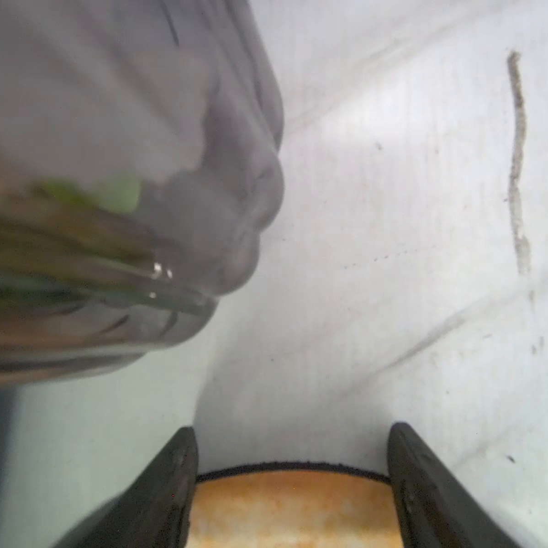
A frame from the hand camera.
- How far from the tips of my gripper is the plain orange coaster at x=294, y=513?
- 2 centimetres
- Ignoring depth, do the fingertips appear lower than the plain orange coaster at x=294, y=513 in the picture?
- no
